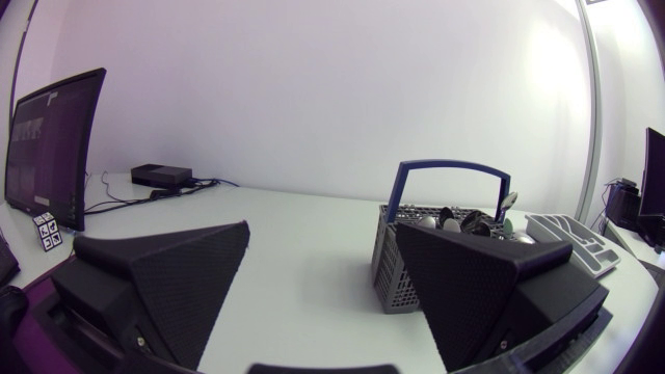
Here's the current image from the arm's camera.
The estimated depth of the surface at column 424, row 328 from the camera is 24.6 cm.
The real-world distance between the surface at column 393, row 38 and the surface at column 258, row 144 is approximately 59.2 cm.
Out of the surface at column 393, row 38 and the surface at column 268, row 294, the one further from the camera is the surface at column 393, row 38.
From where the picture was taken, the surface at column 320, row 44 is about 70.3 cm away.
Along the camera's viewing axis, the surface at column 258, row 144 is 78.7 cm out.
The camera sees the surface at column 509, row 92 at a depth of 69.0 cm.
Measured in 3D, the distance from the surface at column 377, row 299 to the surface at column 320, row 44 is 73.3 cm.
Seen from the camera, the surface at column 377, row 299 lies at a depth of 31.4 cm.
